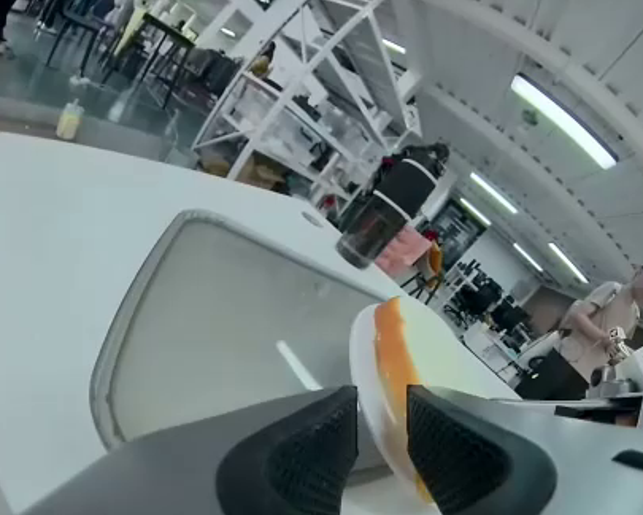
Where along the depth axis is the spot at (x=311, y=186), counting from the camera, in metres? Tell me briefly.
Answer: The camera is 3.58 m from the spot at (x=311, y=186).
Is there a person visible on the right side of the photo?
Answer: Yes, part of a person can be seen at the right edge.
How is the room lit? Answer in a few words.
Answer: Brightly, by long ceiling lights.
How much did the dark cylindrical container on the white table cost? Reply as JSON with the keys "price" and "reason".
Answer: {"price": null, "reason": "The photo doesn't show what the container cost."}
Camera distance of the spot at (x=184, y=172), in metres? Tell me briefly.
Answer: That's 0.33 m.
Find the distance between the point at (x=388, y=342) and the camera. [metres] Tell me briefly.
Answer: It's roughly 0.12 m from the lens.
Compute the depth of the spot at (x=491, y=185) in camera coordinates. [metres] Tell me briefly.
Answer: The camera is 3.57 m from the spot at (x=491, y=185).
